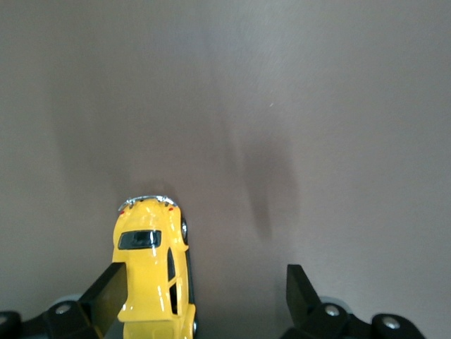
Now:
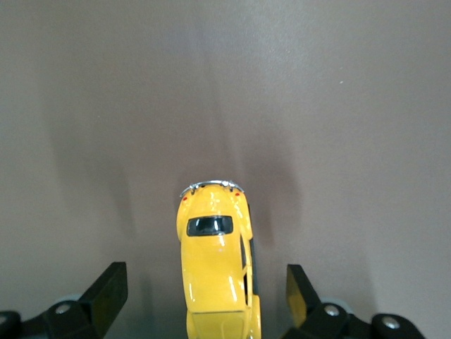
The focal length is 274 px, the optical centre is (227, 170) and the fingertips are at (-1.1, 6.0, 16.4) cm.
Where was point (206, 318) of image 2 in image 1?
[138, 327]
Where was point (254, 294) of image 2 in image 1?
[190, 303]
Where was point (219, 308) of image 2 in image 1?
[148, 318]
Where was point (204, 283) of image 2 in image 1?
[133, 296]
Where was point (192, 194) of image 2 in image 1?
[130, 208]
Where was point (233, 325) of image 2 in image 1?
[163, 333]
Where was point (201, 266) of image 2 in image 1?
[130, 279]
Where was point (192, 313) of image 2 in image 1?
[124, 322]
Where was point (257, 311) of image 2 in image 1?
[190, 320]
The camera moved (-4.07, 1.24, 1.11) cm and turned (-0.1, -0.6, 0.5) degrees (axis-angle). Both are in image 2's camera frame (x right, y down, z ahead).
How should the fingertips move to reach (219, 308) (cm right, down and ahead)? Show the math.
Match in image 1: (148, 318)
Lens distortion: small
Without the rotation = (148, 318) rotated by (0.1, 0.6, -0.5) degrees = (152, 318)
Parallax in x = 152 - 219 = -67 px
Pixels from centre = 152 - 227 = -75 px
Depth = (focal length · move right - pixels from centre · move ahead) / parallax = (274 · (-4.07) - (-75) · 1.11) / (-67) = (-1115.18 - (-83.25)) / (-67) = -1031.93 / (-67) = 15.4 cm
Right of the camera = (x - centre x) · depth / focal length = (219 - 227) · 15.4 / 274 = -0.4 cm
Down from the camera = (y - centre y) · depth / focal length = (308 - 170) · 15.4 / 274 = 7.8 cm
Offset = (right, down, depth) - fingertips = (-0.4, 7.8, 15.4) - (-1.1, 6.0, 16.4) = (0.7, 1.8, -1.0) cm
Is that point where the fingertips would close? no
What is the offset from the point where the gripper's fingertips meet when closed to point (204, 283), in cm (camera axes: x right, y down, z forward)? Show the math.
Match in image 1: (133, 296)
Lens distortion: small
Without the rotation = (133, 296) rotated by (0.1, 0.6, -0.5) degrees = (137, 296)
Parallax in x = 137 - 204 = -67 px
Pixels from centre = 137 - 227 = -90 px
Depth = (focal length · move right - pixels from centre · move ahead) / parallax = (274 · (-4.07) - (-90) · 1.11) / (-67) = (-1115.18 - (-99.9)) / (-67) = -1015.28 / (-67) = 15.2 cm
Right of the camera = (x - centre x) · depth / focal length = (204 - 227) · 15.2 / 274 = -1.3 cm
Down from the camera = (y - centre y) · depth / focal length = (283 - 170) · 15.2 / 274 = 6.3 cm
Offset = (right, down, depth) - fingertips = (-1.3, 6.3, 15.2) - (-1.1, 6.0, 16.4) = (-0.2, 0.3, -1.2) cm
Is that point where the fingertips would close? yes
